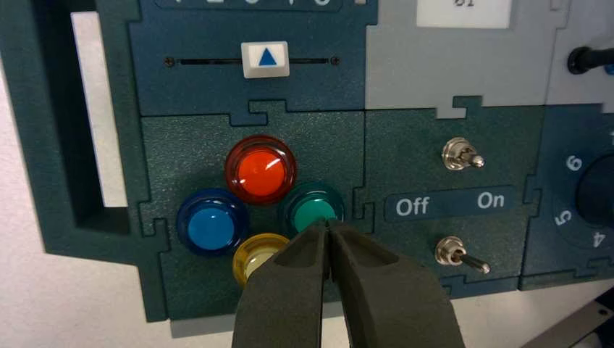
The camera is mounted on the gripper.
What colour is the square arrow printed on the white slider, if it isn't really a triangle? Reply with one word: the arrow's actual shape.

Triangle

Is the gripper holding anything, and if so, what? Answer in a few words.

No, nothing visible

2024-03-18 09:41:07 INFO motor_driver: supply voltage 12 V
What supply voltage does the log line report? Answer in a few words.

12 V

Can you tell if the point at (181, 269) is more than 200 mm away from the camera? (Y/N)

N.

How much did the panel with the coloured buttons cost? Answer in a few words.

Can't tell from the photo

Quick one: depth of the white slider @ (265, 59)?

120 mm.

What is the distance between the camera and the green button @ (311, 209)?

143 mm.

